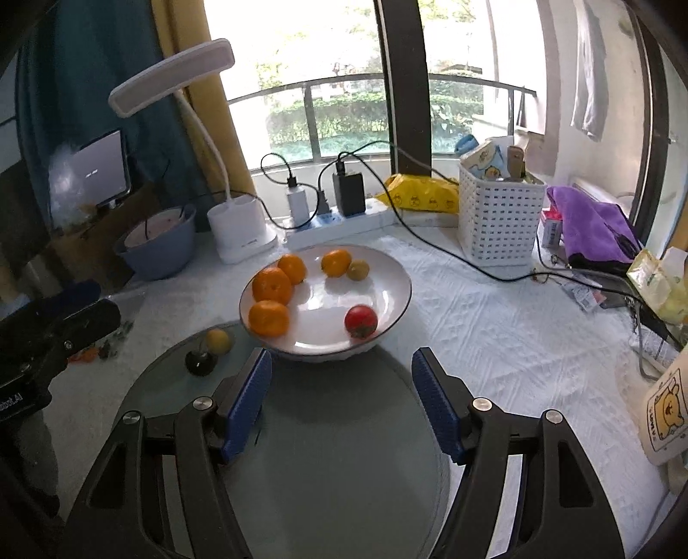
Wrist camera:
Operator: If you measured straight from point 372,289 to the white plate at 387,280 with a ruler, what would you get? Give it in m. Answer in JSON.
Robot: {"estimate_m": 0.020}
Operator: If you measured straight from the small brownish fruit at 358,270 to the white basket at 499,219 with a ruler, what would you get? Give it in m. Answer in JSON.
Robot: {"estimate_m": 0.180}
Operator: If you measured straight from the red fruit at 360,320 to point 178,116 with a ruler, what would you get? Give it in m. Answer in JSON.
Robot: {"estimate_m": 0.440}
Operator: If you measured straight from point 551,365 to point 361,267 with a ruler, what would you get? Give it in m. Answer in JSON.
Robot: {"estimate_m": 0.232}
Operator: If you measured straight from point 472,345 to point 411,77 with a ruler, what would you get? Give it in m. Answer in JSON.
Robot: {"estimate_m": 0.444}
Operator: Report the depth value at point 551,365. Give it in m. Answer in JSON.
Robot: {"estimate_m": 0.178}
